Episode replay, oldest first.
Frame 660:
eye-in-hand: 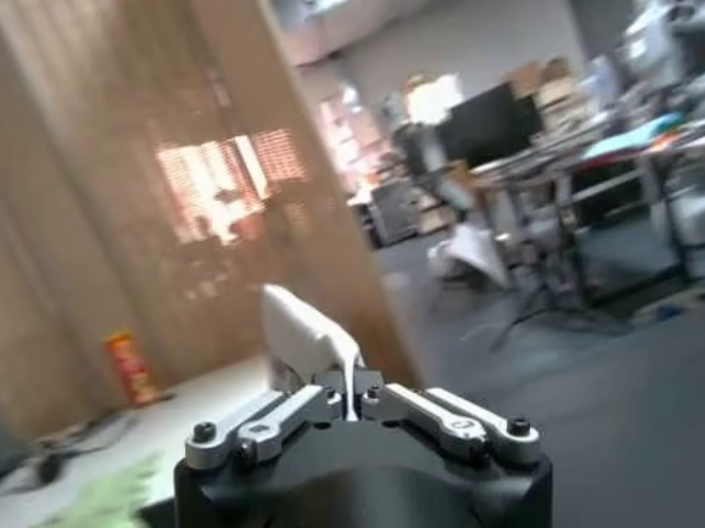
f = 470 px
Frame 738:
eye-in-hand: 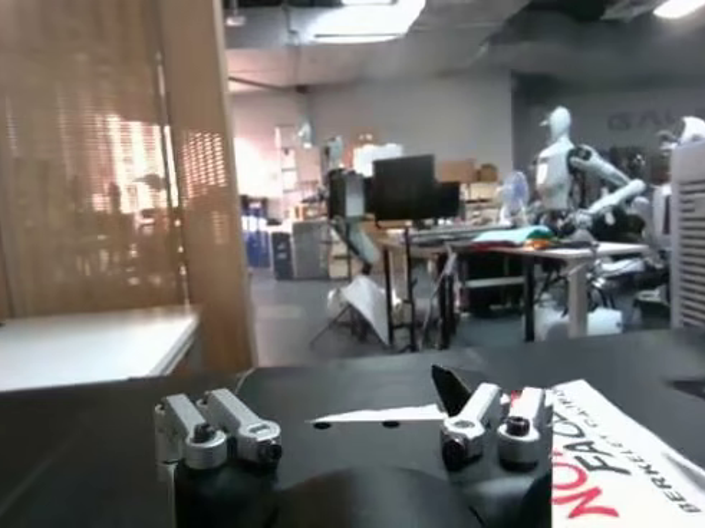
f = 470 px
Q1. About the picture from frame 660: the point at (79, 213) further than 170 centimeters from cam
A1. no

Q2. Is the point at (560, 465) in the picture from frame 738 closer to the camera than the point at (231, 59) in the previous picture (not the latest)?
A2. yes

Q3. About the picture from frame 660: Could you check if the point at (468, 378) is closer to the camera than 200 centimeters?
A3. no

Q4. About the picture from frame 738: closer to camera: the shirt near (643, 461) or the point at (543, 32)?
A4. shirt near (643, 461)

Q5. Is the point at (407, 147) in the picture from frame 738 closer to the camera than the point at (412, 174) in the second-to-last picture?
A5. no

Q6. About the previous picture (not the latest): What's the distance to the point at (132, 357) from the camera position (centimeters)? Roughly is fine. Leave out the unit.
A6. 124

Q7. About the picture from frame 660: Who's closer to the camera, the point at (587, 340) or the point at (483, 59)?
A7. point at (587, 340)

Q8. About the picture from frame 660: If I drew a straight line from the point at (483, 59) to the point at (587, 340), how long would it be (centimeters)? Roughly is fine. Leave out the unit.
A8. 527

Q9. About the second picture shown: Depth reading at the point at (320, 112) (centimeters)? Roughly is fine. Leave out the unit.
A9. 699

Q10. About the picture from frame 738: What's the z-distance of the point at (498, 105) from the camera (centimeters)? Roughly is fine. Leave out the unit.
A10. 720

